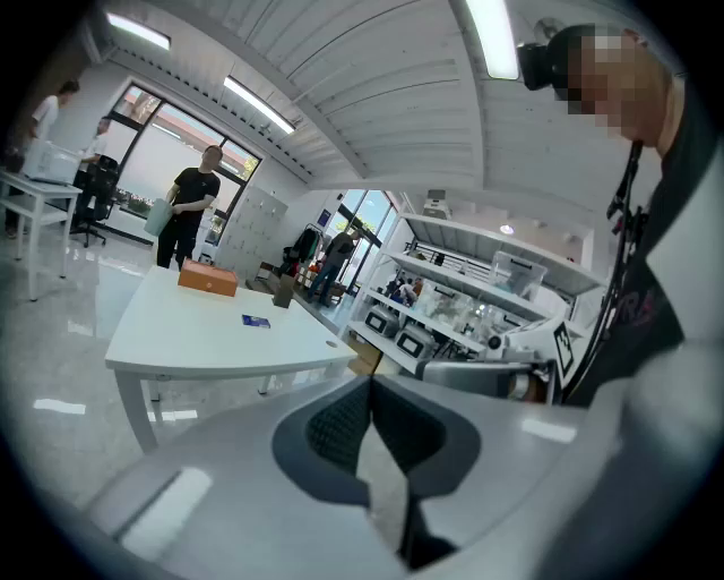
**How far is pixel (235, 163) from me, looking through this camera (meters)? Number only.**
2.58

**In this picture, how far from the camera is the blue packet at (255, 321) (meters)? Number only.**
0.56

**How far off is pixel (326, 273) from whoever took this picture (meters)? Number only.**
3.11

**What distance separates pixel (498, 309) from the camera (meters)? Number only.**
1.03

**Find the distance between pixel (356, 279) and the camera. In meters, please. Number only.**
6.98

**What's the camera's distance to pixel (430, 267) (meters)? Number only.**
1.36

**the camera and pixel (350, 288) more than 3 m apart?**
yep

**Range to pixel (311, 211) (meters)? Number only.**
4.15

